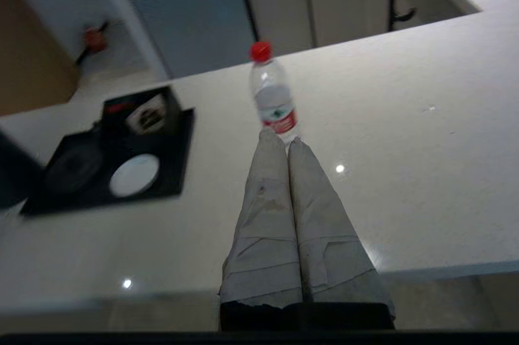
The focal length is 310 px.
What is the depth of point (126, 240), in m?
0.56
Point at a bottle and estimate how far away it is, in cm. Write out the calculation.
Pixel: (271, 97)
Edges: (252, 97), (288, 86)
Size in pixels = √((288 − 252)² + (97 − 86)²) = 38 px
Real size ≈ 6.1 cm
Depth = focal length × real size ÷ size in pixels = 310 × 6.1 ÷ 38 = 49.8 cm
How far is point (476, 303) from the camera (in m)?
1.08
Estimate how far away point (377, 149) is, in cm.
55.8
